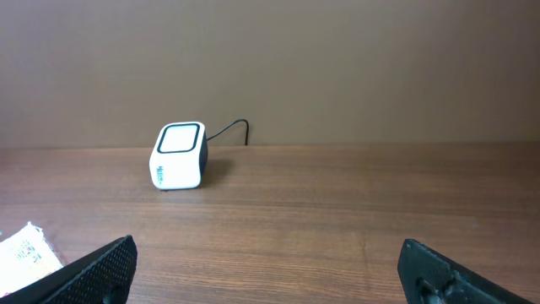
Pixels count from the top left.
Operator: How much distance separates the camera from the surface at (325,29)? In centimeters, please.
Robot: 51.7 centimeters
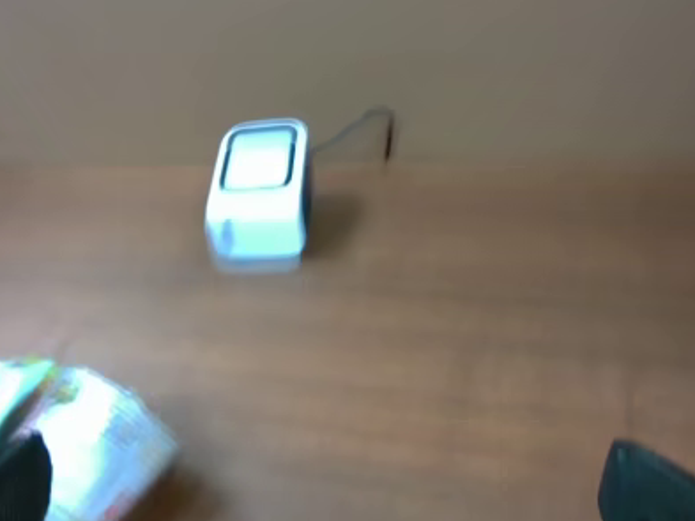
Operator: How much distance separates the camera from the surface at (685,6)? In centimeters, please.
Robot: 50.5 centimeters
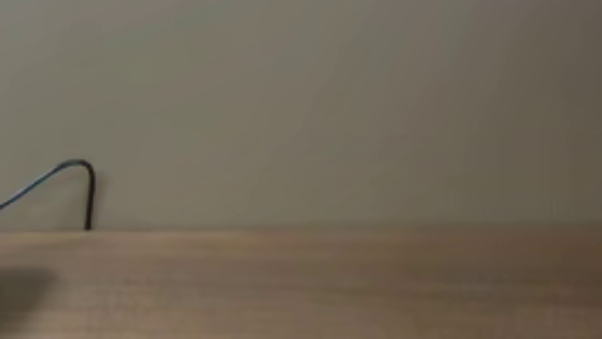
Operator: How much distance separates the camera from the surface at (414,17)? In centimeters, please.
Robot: 58.1 centimeters
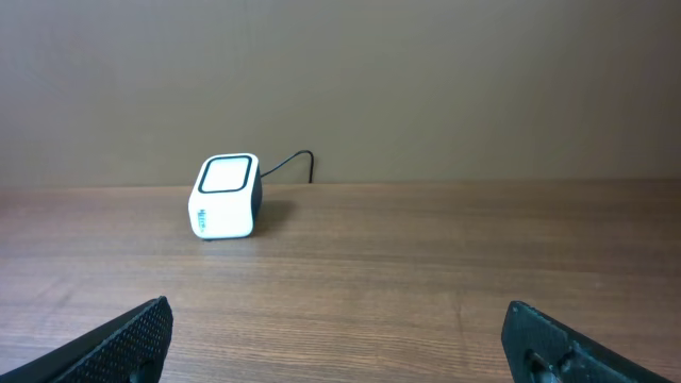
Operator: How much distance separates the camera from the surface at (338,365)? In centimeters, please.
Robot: 29.2 centimeters
